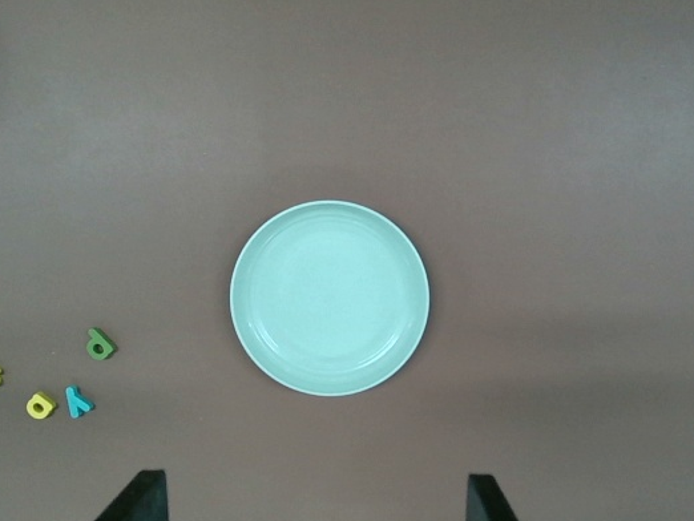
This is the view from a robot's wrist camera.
fingers to the green plate near <329, 299> forward along the approach axis:
15 inches.
